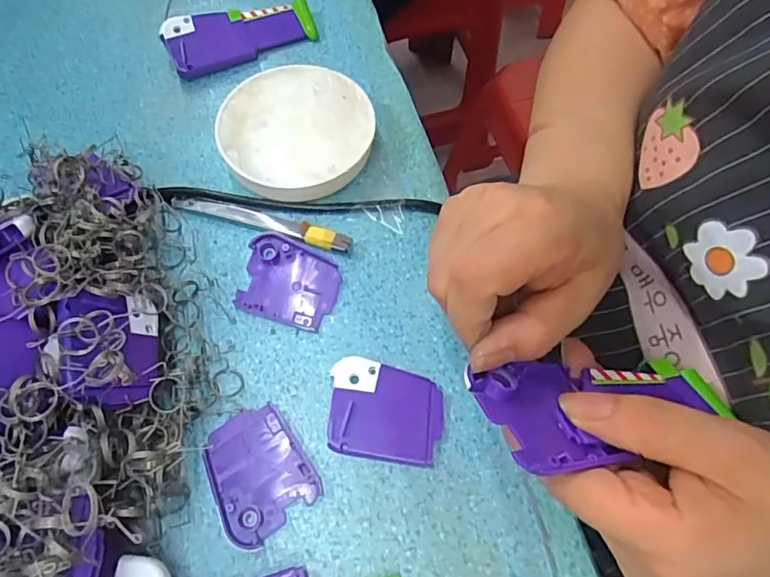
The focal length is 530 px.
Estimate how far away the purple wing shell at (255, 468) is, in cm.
28.7
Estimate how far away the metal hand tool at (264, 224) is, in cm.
35.2
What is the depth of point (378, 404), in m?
0.293
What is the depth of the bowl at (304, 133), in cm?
37.3
